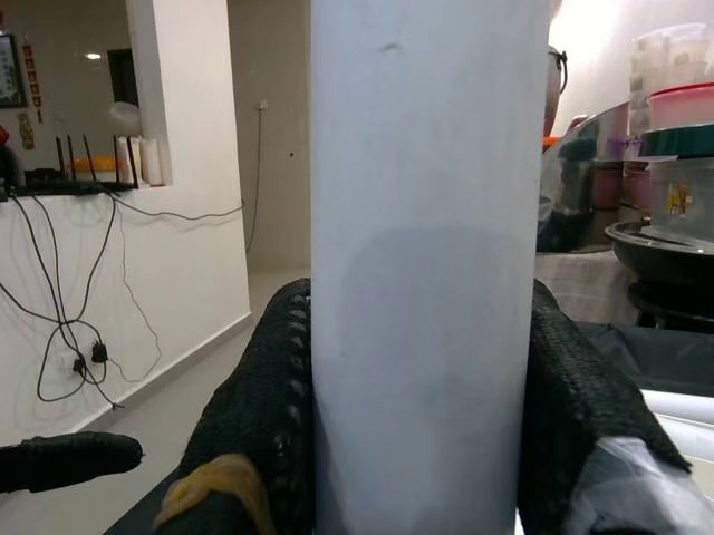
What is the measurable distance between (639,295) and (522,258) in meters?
0.976

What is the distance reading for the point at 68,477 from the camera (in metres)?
0.238

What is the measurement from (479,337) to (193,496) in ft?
0.140

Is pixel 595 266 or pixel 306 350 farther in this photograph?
pixel 595 266

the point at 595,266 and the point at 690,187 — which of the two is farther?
the point at 595,266

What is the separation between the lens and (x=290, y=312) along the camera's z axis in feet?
0.247

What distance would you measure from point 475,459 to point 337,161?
0.044 m

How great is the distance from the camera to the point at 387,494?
62 mm

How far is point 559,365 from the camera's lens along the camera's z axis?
0.213 ft

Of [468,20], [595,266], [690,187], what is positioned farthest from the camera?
[595,266]

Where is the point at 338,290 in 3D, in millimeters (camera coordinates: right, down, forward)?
(-3, 4, 61)

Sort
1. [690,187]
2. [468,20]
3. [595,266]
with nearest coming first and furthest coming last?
[468,20] < [690,187] < [595,266]

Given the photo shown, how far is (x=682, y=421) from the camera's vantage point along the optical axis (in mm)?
365

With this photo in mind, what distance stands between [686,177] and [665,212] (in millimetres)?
84

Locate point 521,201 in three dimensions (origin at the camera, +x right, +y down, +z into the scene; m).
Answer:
(0.022, -0.008, 0.061)

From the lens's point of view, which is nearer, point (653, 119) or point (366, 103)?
point (366, 103)

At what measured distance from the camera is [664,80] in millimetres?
1224

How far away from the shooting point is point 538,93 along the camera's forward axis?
0.199 feet

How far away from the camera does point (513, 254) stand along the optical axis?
0.060m

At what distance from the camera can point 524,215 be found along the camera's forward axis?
0.061m

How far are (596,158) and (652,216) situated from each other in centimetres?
22.6

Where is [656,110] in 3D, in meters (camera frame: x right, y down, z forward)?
(0.728, -0.372, 1.108)
